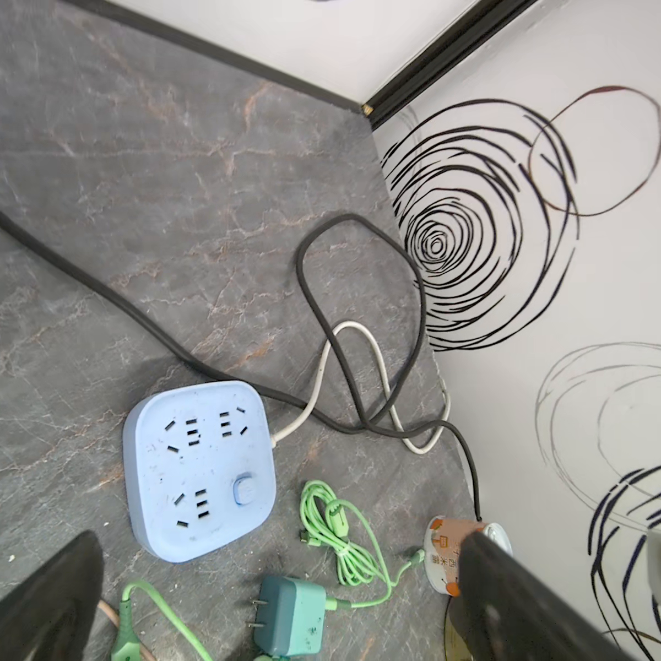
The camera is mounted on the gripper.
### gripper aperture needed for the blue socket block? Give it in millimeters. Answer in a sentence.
I'd say 101 mm.

